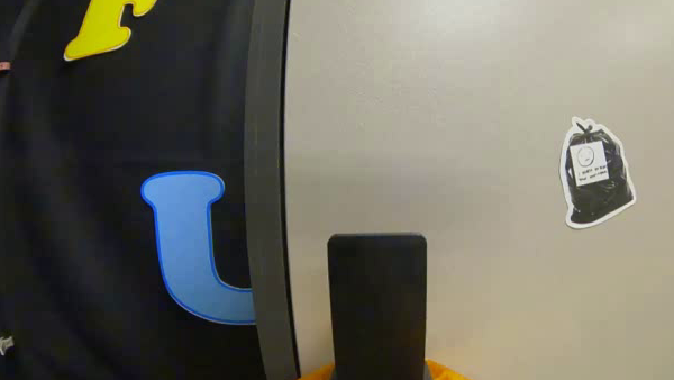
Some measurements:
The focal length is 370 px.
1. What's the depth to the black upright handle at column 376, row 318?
Approx. 11.7 cm
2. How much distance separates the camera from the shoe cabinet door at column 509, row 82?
Approx. 15.3 cm
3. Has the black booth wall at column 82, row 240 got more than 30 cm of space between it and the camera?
Yes
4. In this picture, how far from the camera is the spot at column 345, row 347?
Approx. 11.7 cm
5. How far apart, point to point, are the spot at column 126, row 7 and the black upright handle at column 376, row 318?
Approx. 76.7 cm
